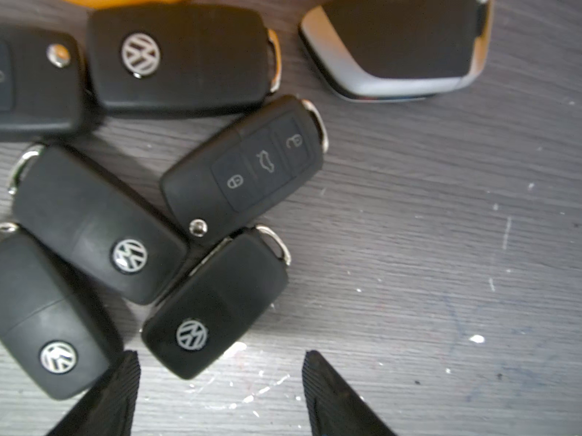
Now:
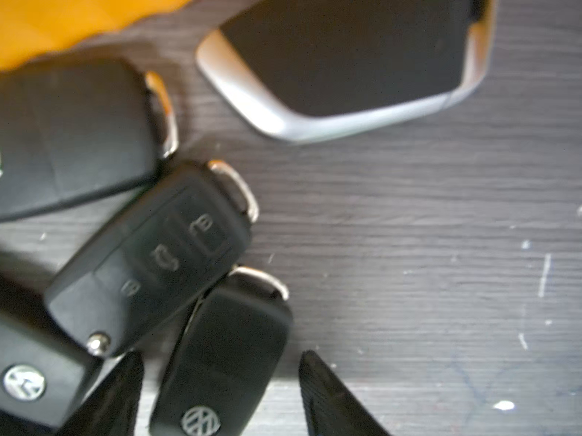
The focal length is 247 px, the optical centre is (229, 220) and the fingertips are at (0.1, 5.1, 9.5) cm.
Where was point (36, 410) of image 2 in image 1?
[133, 282]
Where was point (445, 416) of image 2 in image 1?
[435, 345]
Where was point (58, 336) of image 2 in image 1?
[163, 220]
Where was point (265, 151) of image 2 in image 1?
[331, 105]
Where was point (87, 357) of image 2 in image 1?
[183, 242]
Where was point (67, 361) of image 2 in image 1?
[169, 240]
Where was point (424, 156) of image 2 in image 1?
[434, 129]
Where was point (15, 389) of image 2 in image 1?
[121, 260]
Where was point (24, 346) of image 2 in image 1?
[137, 223]
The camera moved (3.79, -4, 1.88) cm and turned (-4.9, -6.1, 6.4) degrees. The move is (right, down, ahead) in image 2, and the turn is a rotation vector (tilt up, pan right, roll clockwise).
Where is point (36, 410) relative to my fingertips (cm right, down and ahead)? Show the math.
Match in image 1: (133, 282)
Lens distortion: small
With the camera's turn undone = (133, 282) rotated by (4.9, 6.1, -6.4) degrees = (169, 267)
Shift in y = 267 - 410 = -143 px
Pixels from centre = 267 - 220 = 47 px
Depth = (focal length * move down - pixels from centre * move ahead) / shift = (247 * (-4) - 47 * 1.88) / (-143) = (-988 - 88.36) / (-143) = -1076.36 / (-143) = 7.5 cm
Right of the camera ~ -5.9 cm
Down from the camera ~ 5.4 cm
Offset = (right, down, depth) - fingertips = (-5.9, 5.4, 7.5) - (0.1, 5.1, 9.5) = (-6.0, 0.3, -2.0) cm
Between the fingers? no
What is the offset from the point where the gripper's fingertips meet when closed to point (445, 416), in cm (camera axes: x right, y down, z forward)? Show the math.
Match in image 1: (435, 345)
Lens distortion: small
With the camera's turn undone = (435, 345) rotated by (4.9, 6.1, -6.4) degrees = (488, 305)
Shift in y = 305 - 416 = -111 px
Pixels from centre = 305 - 220 = 85 px
Depth = (focal length * move down - pixels from centre * move ahead) / shift = (247 * (-4) - 85 * 1.88) / (-111) = (-988 - 159.8) / (-111) = -1147.8 / (-111) = 10.3 cm
Right of the camera ~ 9.1 cm
Down from the camera ~ 7.6 cm
Offset = (right, down, depth) - fingertips = (9.1, 7.6, 10.3) - (0.1, 5.1, 9.5) = (9.0, 2.5, 0.8) cm
Between the fingers? no
